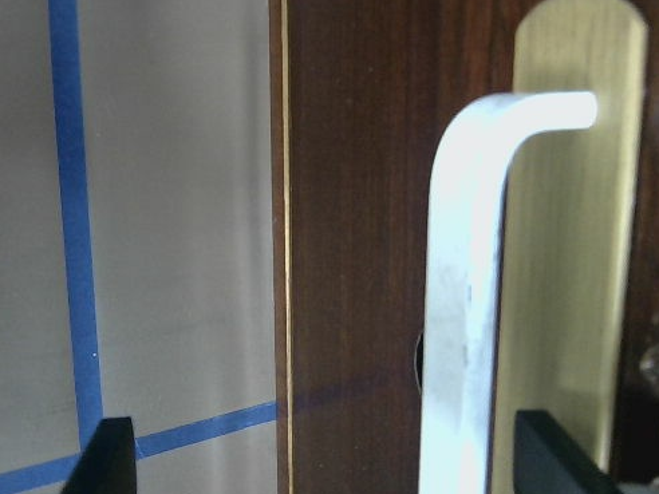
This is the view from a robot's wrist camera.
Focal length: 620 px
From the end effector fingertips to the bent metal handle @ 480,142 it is 8.6 centimeters.
